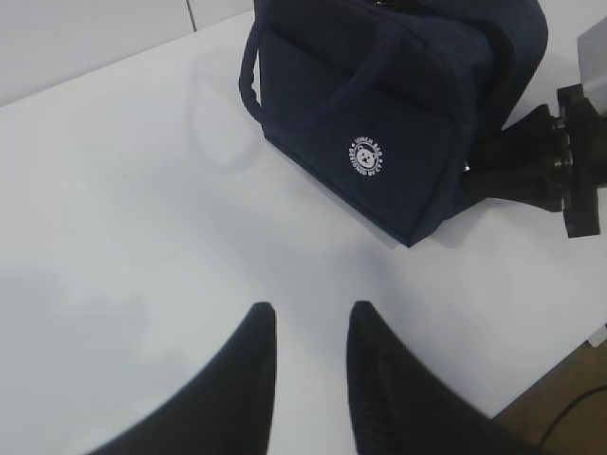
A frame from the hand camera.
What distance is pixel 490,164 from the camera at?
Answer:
about 344 millimeters
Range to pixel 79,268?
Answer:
about 416 millimeters
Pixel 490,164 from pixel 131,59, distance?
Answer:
about 475 millimeters
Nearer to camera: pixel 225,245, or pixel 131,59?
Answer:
pixel 225,245
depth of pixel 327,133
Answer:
about 400 millimeters
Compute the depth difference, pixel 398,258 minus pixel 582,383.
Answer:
about 67 millimeters
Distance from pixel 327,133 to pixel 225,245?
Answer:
about 137 millimeters
